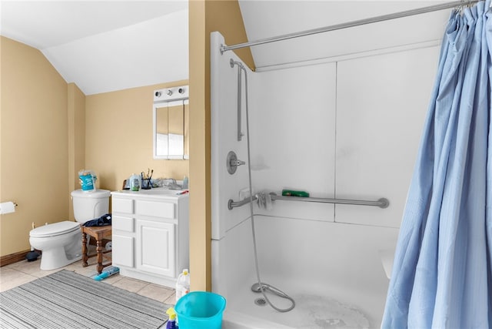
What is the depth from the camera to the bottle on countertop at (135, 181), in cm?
254.5
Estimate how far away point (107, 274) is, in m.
2.46
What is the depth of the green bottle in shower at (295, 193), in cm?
189.6
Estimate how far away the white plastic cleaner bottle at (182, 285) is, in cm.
156.1
